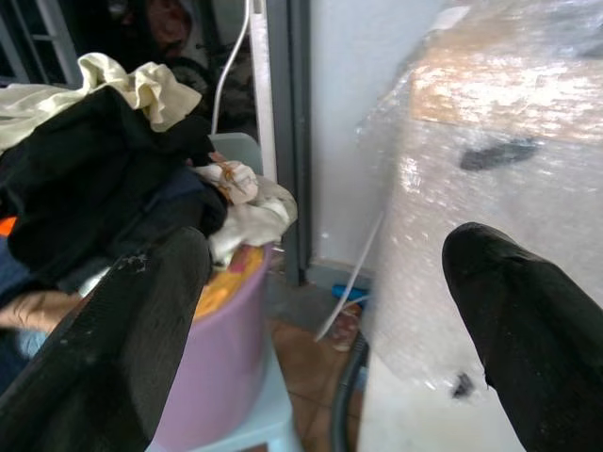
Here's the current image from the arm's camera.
does the point at 286,198 exceed 0.37 m in distance from the camera
Write 1 for yes and 0 for no. 1
What's the range from the camera to the point at 421,363? Approximately 0.400 m.
What is the distance between the point at 484,185 and the point at 135,198, measured point to point? Approximately 0.302 m.
